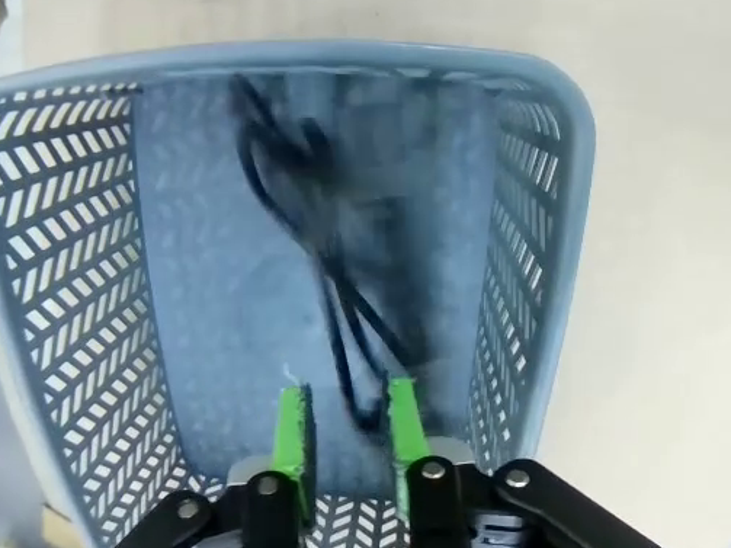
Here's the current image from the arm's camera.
[request] delta depth the point at <292, 336> vs the point at <311, 141>?
[reply] Around 1.9 inches deeper.
[request] Is the point at <707, 429> nearer to the camera than the point at <268, 28>, or the other way round?
[reply] Going with the point at <268, 28>.
[request] Tell me the distance from the camera to the point at <237, 178>.
[reply] Somewhere near 11.2 inches.
[request] Which one is closer up, the point at <619, 465> or the point at <3, 319>?
[reply] The point at <3, 319> is in front.
[request] How far from the point at <3, 319> is the point at <619, 465>?
[reply] Straight line: 15.2 inches.
